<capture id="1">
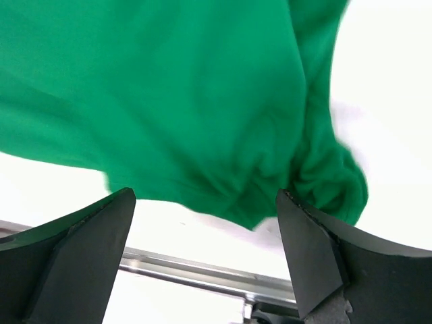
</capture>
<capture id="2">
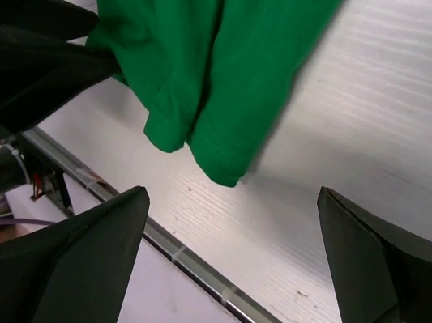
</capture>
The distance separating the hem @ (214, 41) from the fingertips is 79 millimetres.
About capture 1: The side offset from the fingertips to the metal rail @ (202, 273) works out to 7 millimetres left.
